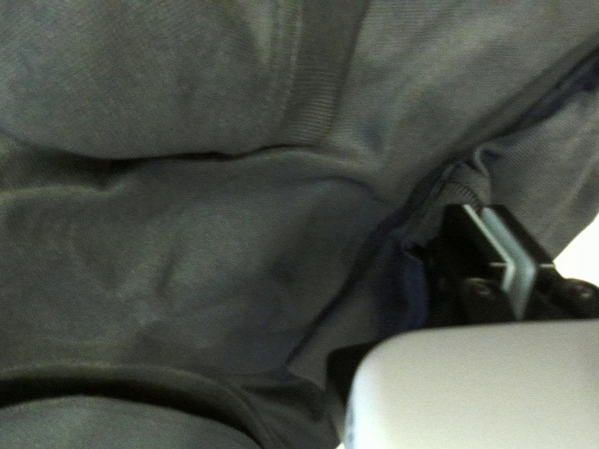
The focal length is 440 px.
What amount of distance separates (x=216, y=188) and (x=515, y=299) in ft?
0.303

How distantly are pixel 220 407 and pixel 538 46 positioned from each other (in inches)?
7.64

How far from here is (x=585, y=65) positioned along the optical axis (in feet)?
0.525

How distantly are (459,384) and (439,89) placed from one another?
4.17 inches

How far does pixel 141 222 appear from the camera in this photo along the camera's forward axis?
0.419ft

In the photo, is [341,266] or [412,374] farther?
[341,266]

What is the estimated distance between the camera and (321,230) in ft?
0.543

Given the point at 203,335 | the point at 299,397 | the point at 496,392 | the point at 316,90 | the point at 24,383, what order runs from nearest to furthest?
the point at 496,392
the point at 316,90
the point at 24,383
the point at 203,335
the point at 299,397

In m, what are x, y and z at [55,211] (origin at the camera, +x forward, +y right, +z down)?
(0.110, -0.061, -0.003)

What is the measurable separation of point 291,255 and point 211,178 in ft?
0.157

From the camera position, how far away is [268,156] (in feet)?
0.443

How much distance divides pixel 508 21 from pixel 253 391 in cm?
18.5

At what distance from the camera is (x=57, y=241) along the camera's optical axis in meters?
0.114

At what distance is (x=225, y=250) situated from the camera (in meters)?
0.149

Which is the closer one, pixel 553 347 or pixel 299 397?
pixel 553 347

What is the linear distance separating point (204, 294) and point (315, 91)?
0.259 ft

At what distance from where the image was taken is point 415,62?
0.451 feet

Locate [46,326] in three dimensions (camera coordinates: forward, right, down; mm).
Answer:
(135, -78, 32)

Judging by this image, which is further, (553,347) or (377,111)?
(377,111)

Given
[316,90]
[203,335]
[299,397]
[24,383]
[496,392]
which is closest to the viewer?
[496,392]

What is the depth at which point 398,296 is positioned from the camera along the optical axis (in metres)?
0.189

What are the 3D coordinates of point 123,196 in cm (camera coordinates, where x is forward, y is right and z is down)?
(11.9, -4.8, -0.7)

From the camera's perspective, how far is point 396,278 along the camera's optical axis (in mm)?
185
